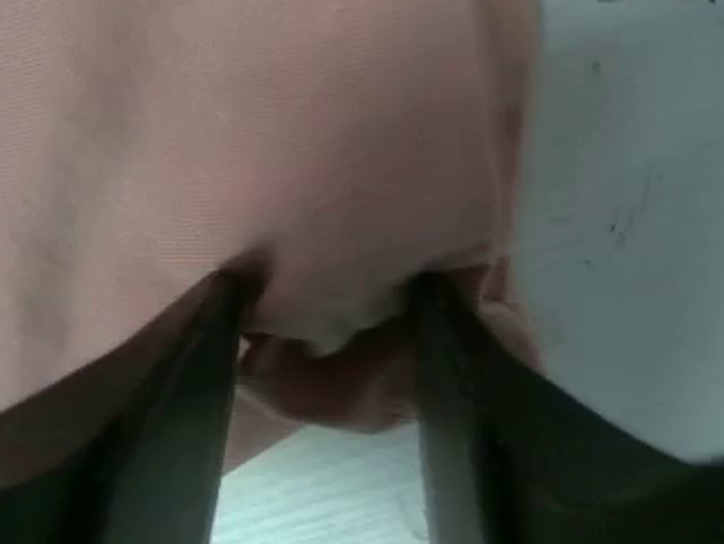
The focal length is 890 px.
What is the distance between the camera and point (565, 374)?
0.509ft

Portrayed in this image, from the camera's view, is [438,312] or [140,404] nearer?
[140,404]

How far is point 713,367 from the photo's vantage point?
0.491ft

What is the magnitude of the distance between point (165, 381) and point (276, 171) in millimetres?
46

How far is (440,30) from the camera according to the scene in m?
0.119

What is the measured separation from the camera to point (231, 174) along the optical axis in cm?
13.7

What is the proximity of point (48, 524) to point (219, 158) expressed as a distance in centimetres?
8.0

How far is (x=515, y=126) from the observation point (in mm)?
127

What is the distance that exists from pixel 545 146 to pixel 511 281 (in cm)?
2.5

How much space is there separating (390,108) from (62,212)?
2.36 inches

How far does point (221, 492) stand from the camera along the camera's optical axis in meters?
0.188

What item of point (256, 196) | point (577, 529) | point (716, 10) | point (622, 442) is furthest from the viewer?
point (256, 196)

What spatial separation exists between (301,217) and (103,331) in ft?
0.155

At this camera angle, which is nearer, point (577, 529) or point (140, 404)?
point (577, 529)

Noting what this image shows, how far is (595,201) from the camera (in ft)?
0.442

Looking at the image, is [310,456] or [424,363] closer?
[424,363]

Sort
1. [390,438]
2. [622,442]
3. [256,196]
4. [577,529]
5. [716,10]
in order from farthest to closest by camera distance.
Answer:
[390,438] → [256,196] → [716,10] → [622,442] → [577,529]

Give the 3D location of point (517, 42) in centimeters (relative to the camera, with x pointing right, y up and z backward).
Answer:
(2.1, 3.1, -11.9)

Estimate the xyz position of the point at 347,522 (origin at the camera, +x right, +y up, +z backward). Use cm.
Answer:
(-0.3, -5.1, -18.7)

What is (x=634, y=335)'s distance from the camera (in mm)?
148

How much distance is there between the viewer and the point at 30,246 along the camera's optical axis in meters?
0.154

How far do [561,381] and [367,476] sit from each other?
0.045 m

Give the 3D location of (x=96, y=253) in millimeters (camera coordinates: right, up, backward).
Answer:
(-45, 3, -152)
